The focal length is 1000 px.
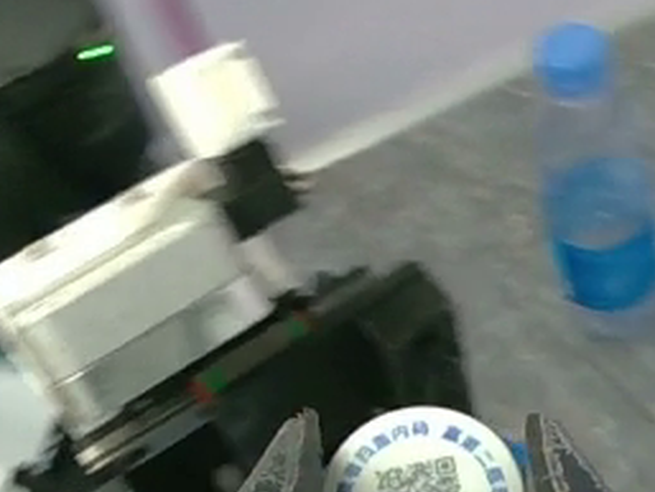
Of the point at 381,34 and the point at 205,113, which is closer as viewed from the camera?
the point at 205,113

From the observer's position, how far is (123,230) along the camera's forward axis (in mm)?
187

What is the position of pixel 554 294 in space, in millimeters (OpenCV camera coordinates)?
(146, 31, 631)

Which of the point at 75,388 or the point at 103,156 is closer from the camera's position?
the point at 75,388

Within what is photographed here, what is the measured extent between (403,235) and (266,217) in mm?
510

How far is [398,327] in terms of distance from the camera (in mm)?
231

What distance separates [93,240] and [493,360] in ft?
1.510

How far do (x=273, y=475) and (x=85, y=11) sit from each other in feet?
0.515

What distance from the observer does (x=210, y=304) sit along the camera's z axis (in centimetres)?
18.5

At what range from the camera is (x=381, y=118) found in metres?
0.818

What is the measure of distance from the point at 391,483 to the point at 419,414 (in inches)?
0.43

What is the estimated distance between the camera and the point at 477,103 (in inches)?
29.74

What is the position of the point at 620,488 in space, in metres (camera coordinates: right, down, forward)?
(0.165, 0.136, 0.541)

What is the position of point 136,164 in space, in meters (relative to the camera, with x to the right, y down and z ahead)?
(-0.050, -0.021, 0.272)

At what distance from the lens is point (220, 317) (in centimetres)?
18.7

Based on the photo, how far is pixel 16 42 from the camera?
0.783 ft

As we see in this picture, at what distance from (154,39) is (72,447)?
0.532 m

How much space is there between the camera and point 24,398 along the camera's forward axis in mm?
501

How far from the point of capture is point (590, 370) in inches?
23.25

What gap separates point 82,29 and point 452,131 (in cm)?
52.7

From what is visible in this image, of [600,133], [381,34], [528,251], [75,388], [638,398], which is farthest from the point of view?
[381,34]

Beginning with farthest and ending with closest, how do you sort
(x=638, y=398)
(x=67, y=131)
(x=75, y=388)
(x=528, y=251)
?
(x=528, y=251)
(x=638, y=398)
(x=67, y=131)
(x=75, y=388)
